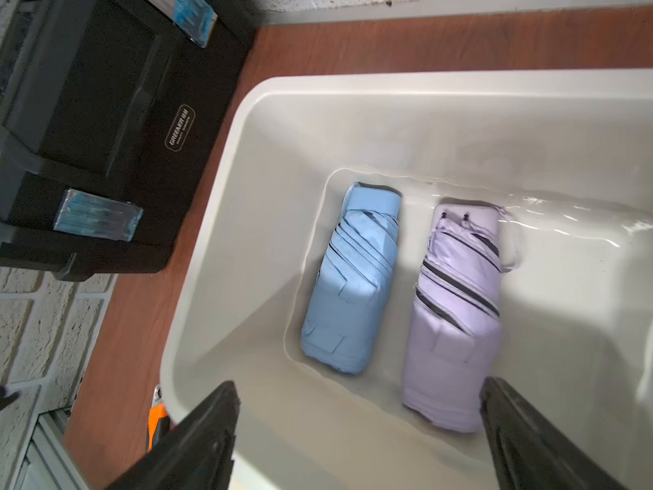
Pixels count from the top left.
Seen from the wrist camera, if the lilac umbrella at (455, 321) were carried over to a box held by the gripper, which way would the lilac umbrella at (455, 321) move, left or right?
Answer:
left
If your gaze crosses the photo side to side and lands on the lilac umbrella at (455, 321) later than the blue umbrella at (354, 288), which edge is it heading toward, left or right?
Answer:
right
